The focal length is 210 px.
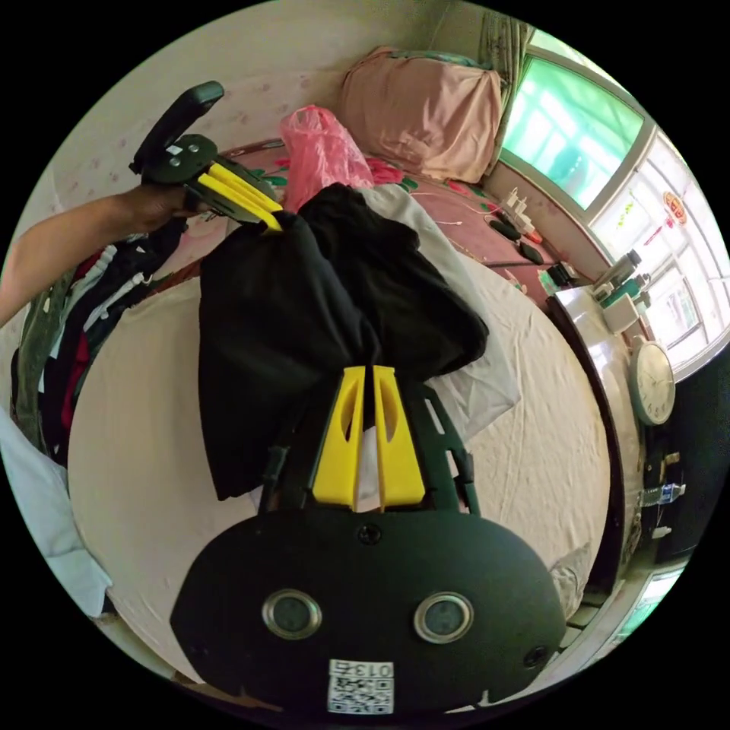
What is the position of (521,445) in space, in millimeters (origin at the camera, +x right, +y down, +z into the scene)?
(264, 130, 290)

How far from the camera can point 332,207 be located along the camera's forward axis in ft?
0.74

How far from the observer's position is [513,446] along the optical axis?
0.943 ft

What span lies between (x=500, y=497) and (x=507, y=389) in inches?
7.62

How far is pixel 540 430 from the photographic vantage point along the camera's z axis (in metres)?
0.31

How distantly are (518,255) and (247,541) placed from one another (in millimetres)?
1017

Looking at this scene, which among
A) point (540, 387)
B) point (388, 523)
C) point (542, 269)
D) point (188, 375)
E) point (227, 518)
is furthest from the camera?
point (542, 269)

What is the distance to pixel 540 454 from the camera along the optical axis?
0.952 ft

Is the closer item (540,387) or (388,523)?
(388,523)

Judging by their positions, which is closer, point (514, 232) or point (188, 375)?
point (188, 375)

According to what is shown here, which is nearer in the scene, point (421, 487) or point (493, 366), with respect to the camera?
point (421, 487)

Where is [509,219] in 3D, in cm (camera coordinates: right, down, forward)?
(68.2, -71.3, 72.0)

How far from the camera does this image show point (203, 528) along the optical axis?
0.18 meters

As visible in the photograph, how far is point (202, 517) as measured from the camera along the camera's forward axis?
0.603 feet

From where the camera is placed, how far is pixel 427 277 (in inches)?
7.50

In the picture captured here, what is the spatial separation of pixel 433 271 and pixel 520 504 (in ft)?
1.25

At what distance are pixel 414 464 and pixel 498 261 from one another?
2.608 ft

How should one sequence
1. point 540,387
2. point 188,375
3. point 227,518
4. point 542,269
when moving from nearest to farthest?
point 227,518, point 188,375, point 540,387, point 542,269

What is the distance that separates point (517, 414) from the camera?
0.31m

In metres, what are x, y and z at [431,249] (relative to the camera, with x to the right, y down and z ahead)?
(0.075, -0.136, 0.212)

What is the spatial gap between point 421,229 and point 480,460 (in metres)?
0.33

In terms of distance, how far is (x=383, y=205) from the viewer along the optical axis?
23.6 centimetres

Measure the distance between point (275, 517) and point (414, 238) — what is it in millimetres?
253
